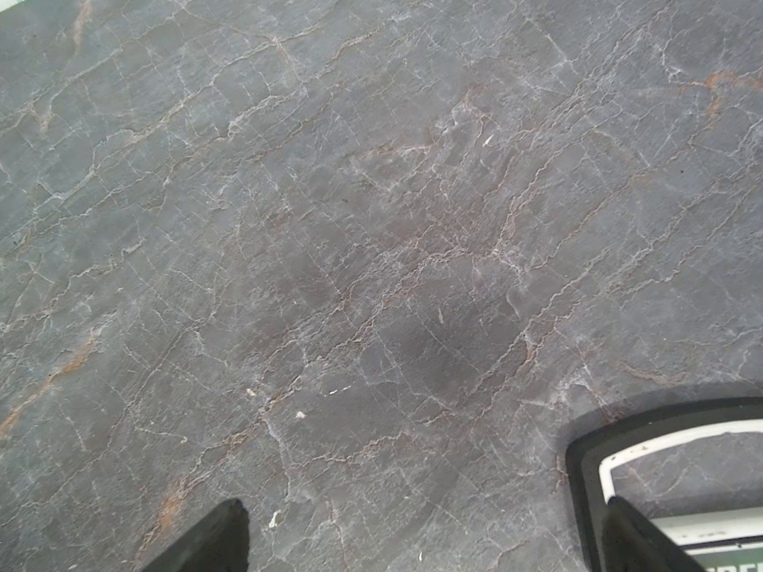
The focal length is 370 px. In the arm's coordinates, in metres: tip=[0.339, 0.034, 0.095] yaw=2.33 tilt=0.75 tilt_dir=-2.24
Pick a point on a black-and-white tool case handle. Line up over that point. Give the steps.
Black-and-white tool case handle: pixel (751, 513)
Going straight down, the gripper lands at: (443, 479)
Gap right in the picture ≈ 0.128 m
Gap up in the picture ≈ -0.011 m
Picture right, in the arm's axes = (cos(yaw), sin(yaw)) = (cos(2.33), sin(2.33)) = (-0.688, 0.725)
Picture up, in the arm's axes = (-sin(yaw), cos(yaw)) = (-0.725, -0.688)
Move = gap right × picture right + gap up × picture up = 0.128 × (-0.688, 0.725) + (-0.011) × (-0.725, -0.688) = (-0.080, 0.100) m
New position = tip + move = (0.339, 0.034) + (-0.080, 0.100) = (0.259, 0.134) m
Length of the move = √((-0.080)² + 0.100²) = 0.128 m
Lined up before moving (within 0.02 m)? 0.128 ≥ 0.02, so no
